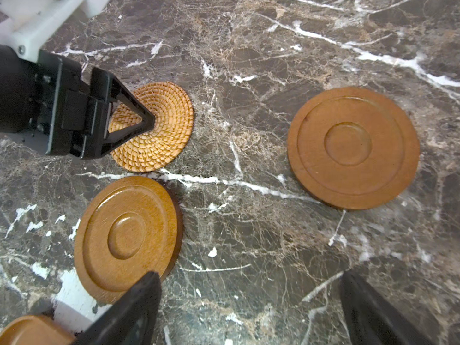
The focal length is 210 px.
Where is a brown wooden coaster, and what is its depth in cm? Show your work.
Location: (129, 235)
Endpoints: (74, 260), (180, 211)
Size in the image = √((180 − 74)² + (260 − 211)²) = 117 px
Real size ≈ 11.5 cm
Depth = focal length × real size / size in the image = 210 × 11.5 / 117 = 20.6 cm
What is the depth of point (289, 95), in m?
0.228
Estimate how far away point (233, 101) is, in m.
0.237
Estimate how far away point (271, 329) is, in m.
0.170
